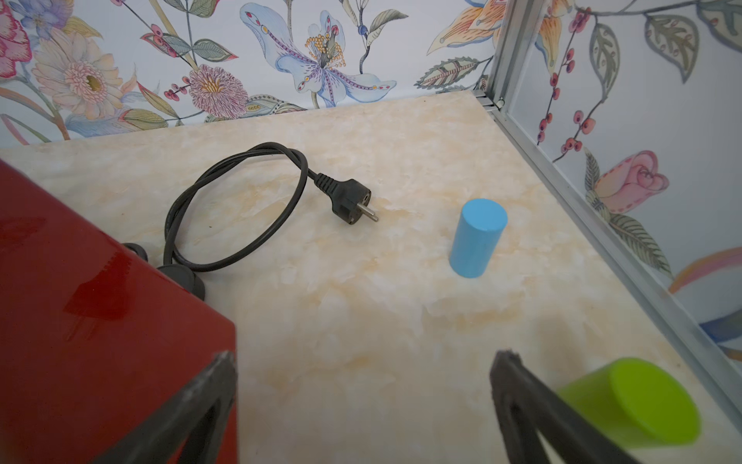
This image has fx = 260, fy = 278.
1. How far from the camera would you say the blue cylinder at pixel x=479, y=237 is?
17.9 cm.
2. Give me the longest visible dimension of the blue cylinder at pixel x=479, y=237.
6.1 cm.
3. What's the z-distance of the green cylinder at pixel x=635, y=401 from the camera?
10.8 cm.
